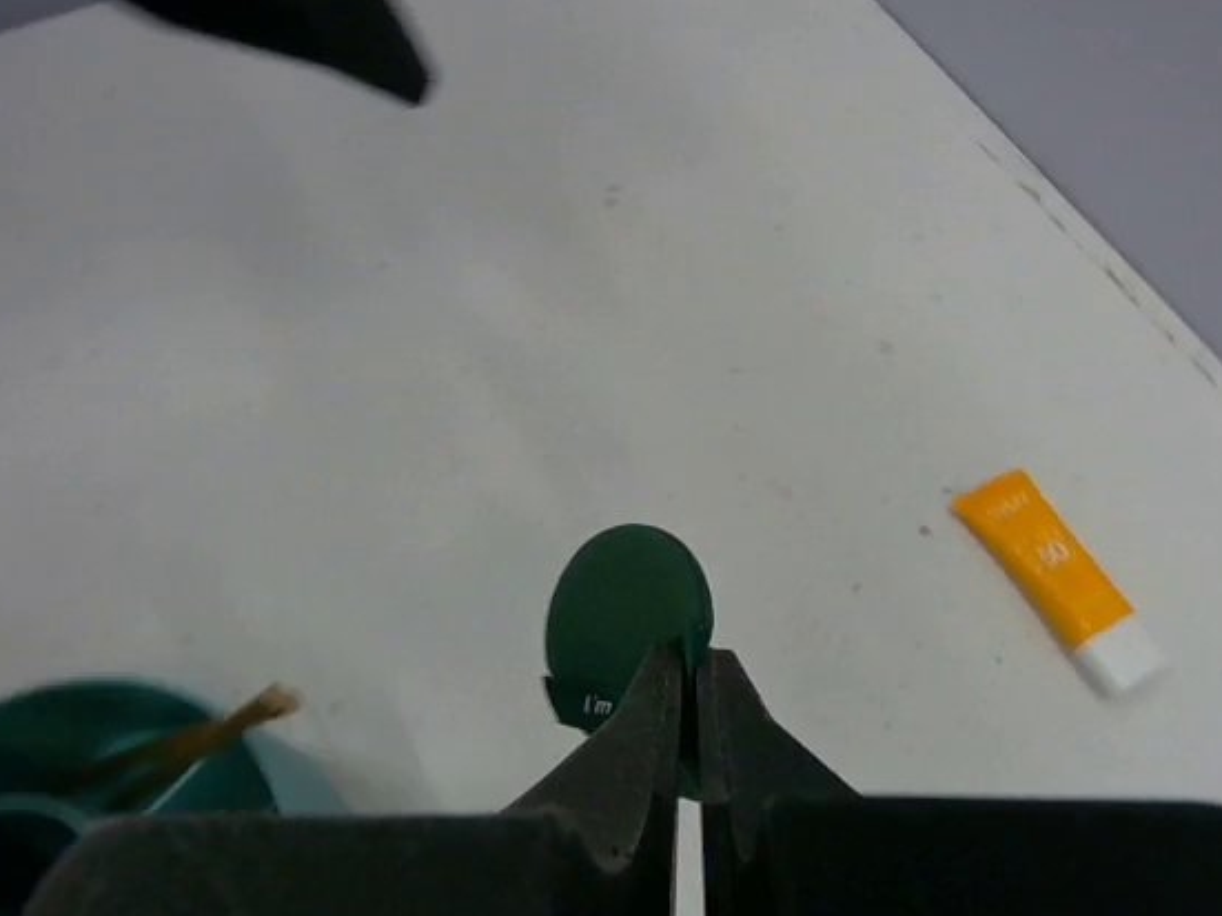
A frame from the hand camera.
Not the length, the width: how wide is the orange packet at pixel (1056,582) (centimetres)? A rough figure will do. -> 4cm
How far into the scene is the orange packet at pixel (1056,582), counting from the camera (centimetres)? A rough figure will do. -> 40cm
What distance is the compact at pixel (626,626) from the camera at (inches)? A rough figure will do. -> 6in
